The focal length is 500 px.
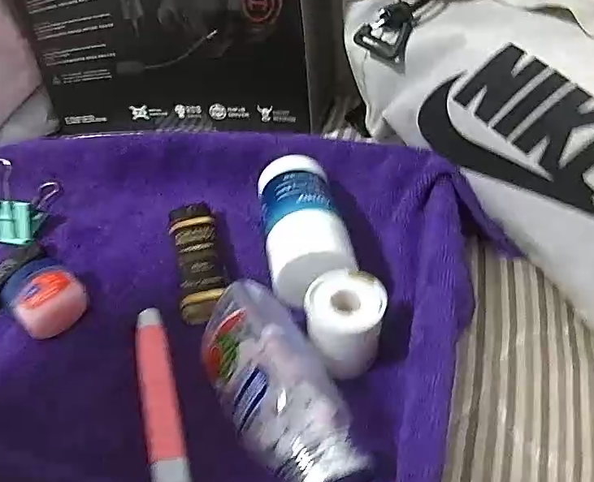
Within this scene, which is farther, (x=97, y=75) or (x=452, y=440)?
(x=97, y=75)

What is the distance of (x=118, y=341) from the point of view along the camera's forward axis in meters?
0.210

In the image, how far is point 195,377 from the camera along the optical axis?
0.632 ft

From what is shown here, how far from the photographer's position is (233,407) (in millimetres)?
162

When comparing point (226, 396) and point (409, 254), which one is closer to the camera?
point (226, 396)

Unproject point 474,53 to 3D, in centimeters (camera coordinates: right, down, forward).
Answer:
(8.4, -9.3, 21.6)

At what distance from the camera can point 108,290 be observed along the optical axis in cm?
23.5

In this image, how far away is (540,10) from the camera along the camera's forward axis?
19.9 centimetres

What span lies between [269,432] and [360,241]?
4.78 inches

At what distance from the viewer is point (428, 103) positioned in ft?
0.802

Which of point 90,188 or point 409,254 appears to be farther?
point 90,188

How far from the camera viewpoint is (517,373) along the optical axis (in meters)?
0.195

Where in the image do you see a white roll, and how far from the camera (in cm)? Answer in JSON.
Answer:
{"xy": [345, 316], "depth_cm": 17.6}

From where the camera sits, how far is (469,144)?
0.228 metres

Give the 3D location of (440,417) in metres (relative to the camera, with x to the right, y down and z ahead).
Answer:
(0.046, 0.052, 0.143)

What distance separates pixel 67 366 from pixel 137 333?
0.039 meters

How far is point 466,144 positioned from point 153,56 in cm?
21.7

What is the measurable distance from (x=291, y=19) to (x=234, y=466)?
0.255 m
